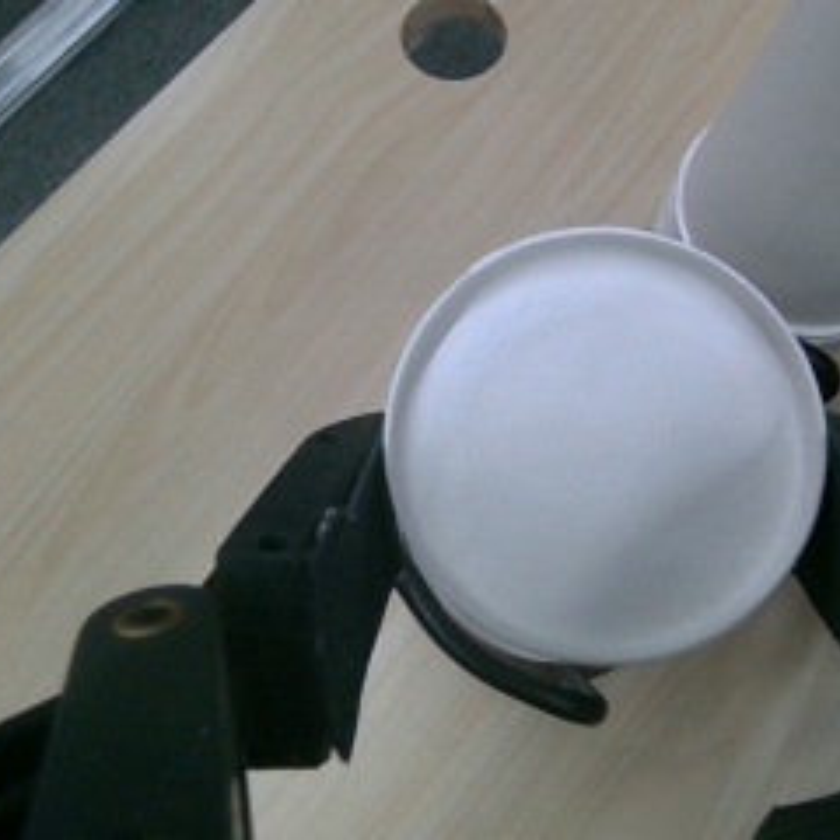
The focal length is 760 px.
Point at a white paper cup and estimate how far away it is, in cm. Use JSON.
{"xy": [603, 411], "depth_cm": 9.1}
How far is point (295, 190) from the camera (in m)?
0.334
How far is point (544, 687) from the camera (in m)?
0.167
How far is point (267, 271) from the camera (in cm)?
32.4
